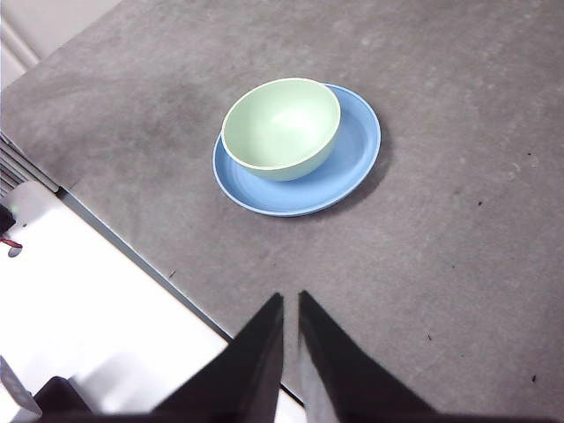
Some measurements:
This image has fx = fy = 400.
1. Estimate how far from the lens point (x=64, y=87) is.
26.1 in
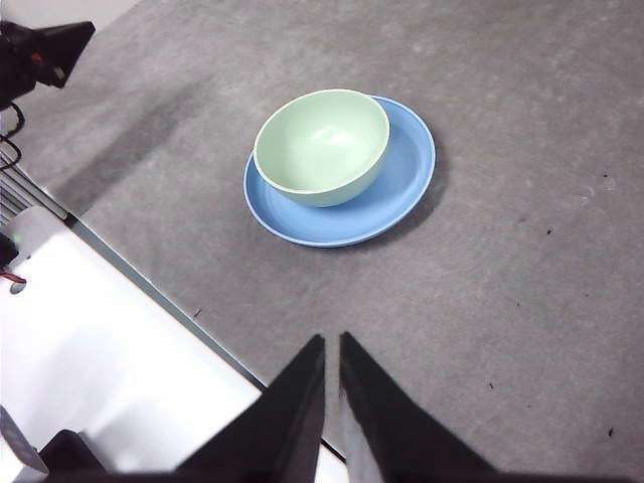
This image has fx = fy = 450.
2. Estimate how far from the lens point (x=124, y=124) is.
24.0 in
